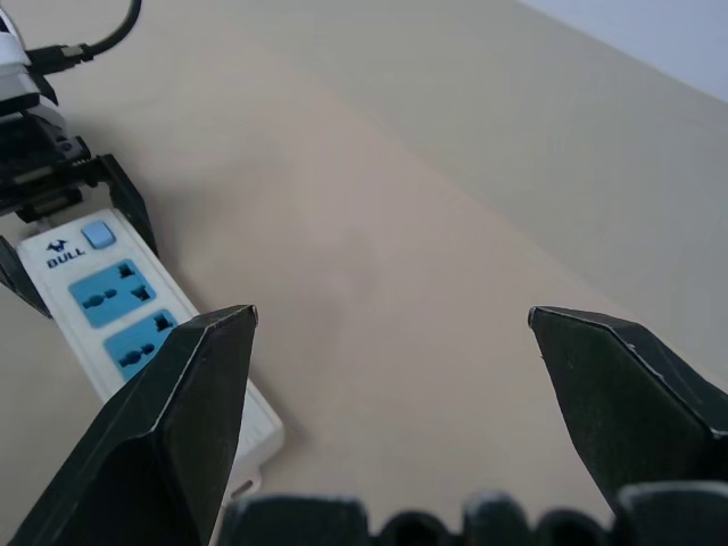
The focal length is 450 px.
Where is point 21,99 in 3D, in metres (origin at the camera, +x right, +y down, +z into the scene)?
(-0.167, -0.086, 0.221)

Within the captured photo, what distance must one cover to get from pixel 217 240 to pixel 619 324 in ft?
0.883

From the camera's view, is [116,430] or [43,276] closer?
[116,430]

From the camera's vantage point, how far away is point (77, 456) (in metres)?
0.057

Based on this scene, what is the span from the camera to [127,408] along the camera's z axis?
61 millimetres

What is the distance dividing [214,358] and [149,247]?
8.22 inches

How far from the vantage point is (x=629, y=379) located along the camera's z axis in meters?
0.069

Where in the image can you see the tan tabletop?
(432, 229)

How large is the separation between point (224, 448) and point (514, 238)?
308 mm

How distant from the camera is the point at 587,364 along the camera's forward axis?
0.081m

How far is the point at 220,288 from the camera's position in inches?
11.10

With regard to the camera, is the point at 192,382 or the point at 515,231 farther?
the point at 515,231

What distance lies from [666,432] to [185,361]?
2.79 inches

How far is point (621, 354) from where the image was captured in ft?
0.233

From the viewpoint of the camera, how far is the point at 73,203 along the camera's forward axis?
28.8 centimetres

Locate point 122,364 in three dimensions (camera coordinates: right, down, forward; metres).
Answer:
(-0.112, 0.044, 0.213)

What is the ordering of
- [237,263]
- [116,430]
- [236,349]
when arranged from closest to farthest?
[116,430]
[236,349]
[237,263]

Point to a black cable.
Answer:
(110,42)

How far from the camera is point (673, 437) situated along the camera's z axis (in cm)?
6.2

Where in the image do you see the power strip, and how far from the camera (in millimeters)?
(138, 329), 223 millimeters
